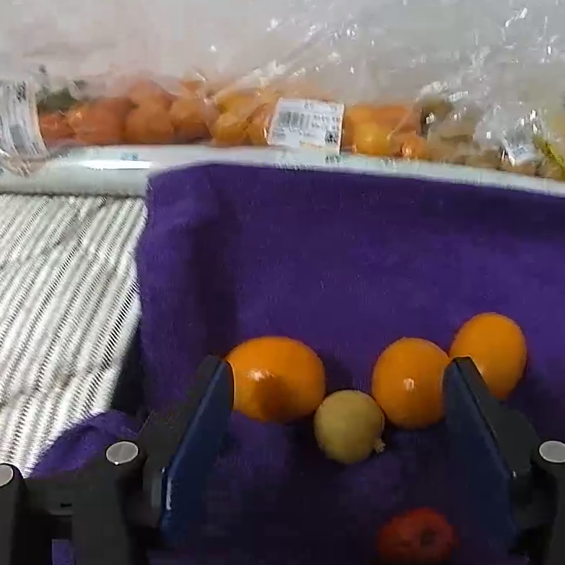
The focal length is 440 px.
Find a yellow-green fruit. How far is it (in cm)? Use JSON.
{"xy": [350, 426], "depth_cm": 14.1}
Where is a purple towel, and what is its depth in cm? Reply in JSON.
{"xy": [418, 257], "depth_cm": 23.8}
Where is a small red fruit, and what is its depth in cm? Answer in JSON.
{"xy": [415, 542], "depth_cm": 10.9}
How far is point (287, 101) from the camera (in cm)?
31.2
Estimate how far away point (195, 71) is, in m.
0.33
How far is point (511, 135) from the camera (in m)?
0.30
